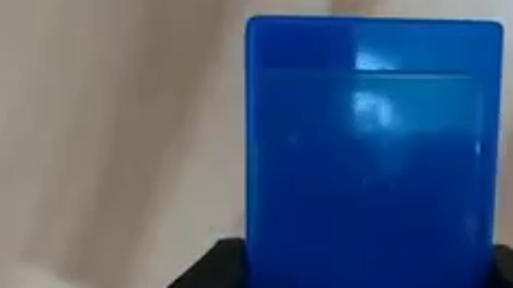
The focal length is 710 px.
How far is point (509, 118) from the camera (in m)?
0.141
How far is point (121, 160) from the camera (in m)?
0.156
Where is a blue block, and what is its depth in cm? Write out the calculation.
Pixel: (372, 90)
Edges: (247, 237), (492, 237)
Size in the image = 492 - 247 = 245 px
True size: about 3.3 cm
Depth = focal length * true size / size in the image = 710 * 3.3 / 245 = 9.6 cm
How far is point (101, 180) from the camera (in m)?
0.158
